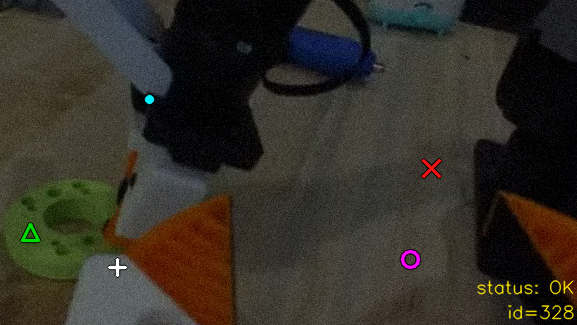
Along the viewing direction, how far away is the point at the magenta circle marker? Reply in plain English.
The camera is 42.9 centimetres from the point at the magenta circle marker.

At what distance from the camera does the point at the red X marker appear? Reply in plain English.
That's 54.3 centimetres.

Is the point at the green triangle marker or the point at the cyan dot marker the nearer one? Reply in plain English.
I'd say the point at the cyan dot marker.

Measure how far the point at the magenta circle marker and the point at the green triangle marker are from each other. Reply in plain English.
Estimated: 27.5 centimetres.

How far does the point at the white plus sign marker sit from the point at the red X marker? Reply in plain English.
I'd say 44.7 centimetres.

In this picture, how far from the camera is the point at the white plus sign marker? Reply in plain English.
Estimated at 13.3 centimetres.

